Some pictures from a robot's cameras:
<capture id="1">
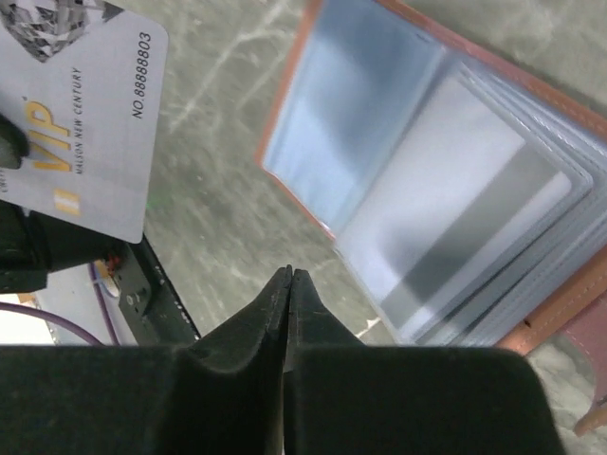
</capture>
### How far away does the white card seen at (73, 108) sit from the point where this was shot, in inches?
4.4

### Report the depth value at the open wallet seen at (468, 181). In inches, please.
5.3

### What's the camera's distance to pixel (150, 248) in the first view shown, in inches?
15.0

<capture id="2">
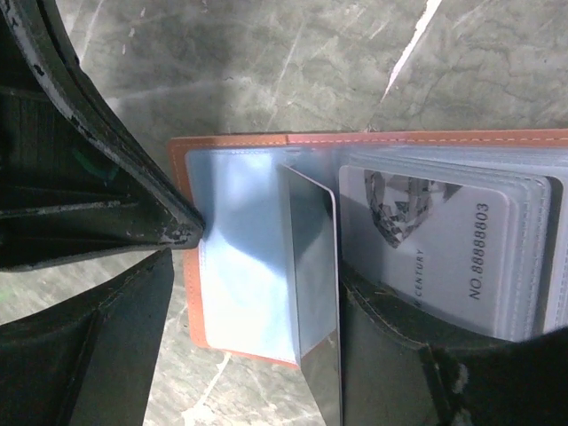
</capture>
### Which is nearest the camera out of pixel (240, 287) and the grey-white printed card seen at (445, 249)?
grey-white printed card seen at (445, 249)

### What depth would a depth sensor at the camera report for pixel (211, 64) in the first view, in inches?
9.8

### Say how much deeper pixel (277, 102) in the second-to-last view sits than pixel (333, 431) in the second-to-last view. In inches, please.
7.3

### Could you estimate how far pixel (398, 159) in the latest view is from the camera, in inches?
4.5

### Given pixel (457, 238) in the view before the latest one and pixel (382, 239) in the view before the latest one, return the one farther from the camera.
pixel (382, 239) in the view before the latest one

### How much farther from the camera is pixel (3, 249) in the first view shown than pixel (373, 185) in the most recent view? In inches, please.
8.4

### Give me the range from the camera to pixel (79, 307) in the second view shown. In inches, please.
3.4

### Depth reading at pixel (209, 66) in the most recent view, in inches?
6.0

